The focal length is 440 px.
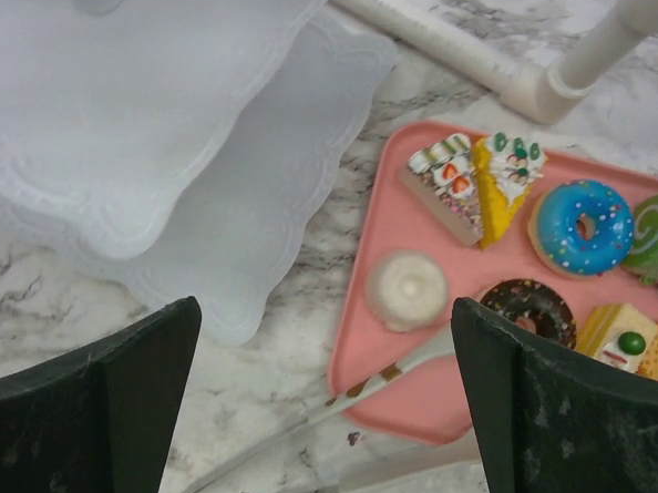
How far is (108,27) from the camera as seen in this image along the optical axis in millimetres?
198

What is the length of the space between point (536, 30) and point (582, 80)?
105mm

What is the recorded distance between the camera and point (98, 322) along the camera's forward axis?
0.993 feet

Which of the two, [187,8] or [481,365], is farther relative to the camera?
[187,8]

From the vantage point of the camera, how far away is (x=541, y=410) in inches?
3.24

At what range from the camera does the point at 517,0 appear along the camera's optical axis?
0.354 meters

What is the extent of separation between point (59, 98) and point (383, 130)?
0.706 feet

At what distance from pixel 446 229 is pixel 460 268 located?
0.096 feet

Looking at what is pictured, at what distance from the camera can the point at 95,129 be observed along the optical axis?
183 mm

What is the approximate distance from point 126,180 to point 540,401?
0.533 ft

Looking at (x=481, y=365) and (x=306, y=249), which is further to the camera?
(x=306, y=249)

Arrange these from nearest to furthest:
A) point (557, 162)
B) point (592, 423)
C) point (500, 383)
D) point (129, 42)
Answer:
point (592, 423) → point (500, 383) → point (129, 42) → point (557, 162)

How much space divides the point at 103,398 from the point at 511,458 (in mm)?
92

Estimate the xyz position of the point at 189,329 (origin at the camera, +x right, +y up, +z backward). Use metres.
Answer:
(-0.047, -0.028, -0.147)

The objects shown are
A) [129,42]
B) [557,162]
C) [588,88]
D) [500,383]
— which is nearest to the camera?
[500,383]

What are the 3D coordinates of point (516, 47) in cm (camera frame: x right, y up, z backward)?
(15.2, 16.1, -34.6)

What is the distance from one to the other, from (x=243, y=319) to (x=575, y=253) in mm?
224

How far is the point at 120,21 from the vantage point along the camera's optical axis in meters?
0.198

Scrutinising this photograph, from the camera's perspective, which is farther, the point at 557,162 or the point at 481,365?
the point at 557,162

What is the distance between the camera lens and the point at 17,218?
1.000 ft

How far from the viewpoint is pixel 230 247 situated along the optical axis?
30.7cm

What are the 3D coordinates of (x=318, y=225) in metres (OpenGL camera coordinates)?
(-0.008, 0.015, -0.316)

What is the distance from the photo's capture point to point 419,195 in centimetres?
30.9
